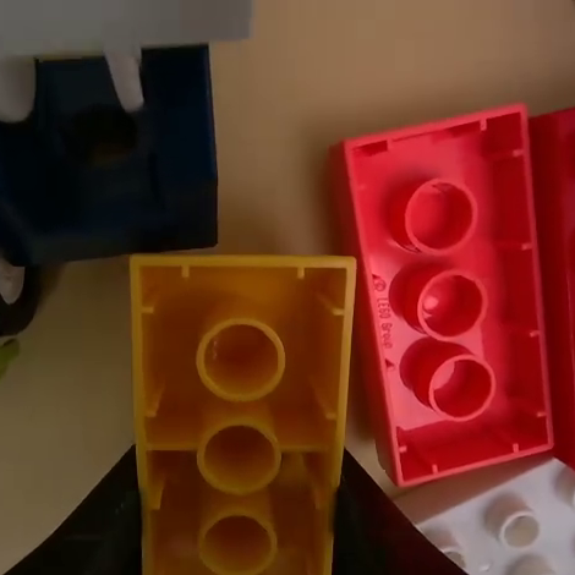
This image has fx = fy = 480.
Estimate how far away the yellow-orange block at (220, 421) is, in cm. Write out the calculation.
Real span ≈ 3.2 cm
Endpoints: (135, 421), (344, 421)
Apparent span = 344 - 135 = 209 px
Distance from the camera = focal length × real span / apparent span = 480 × 3.2 / 209 = 7.3 cm
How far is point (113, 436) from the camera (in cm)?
9.7
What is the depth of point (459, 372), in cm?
9.4
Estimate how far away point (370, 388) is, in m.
0.095
